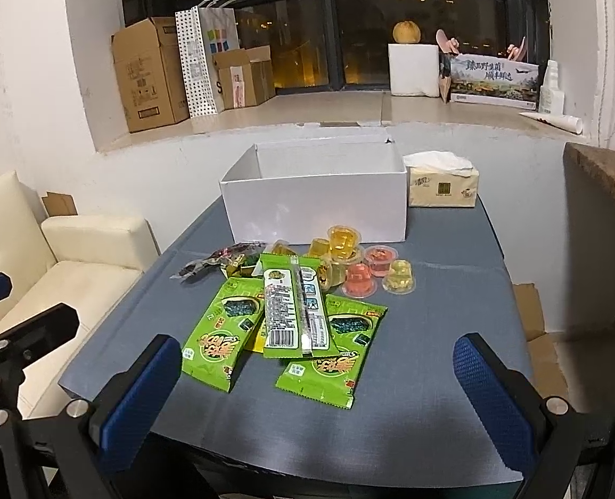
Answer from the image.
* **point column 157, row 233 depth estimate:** 104.2 centimetres
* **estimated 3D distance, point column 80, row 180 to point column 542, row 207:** 150.2 centimetres
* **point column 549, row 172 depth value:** 62.6 centimetres
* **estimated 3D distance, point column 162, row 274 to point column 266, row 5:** 113.1 centimetres
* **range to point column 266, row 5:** 102.4 centimetres
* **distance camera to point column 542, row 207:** 68.1 centimetres
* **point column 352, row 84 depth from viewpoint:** 114.9 centimetres
